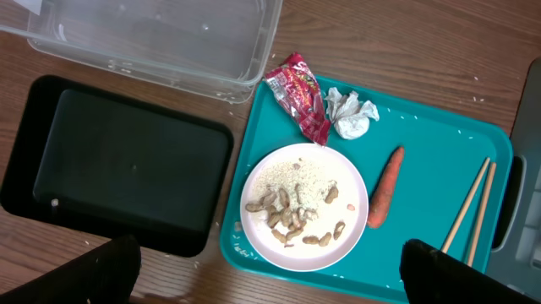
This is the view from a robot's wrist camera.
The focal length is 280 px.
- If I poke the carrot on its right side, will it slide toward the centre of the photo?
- yes
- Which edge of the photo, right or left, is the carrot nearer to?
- right
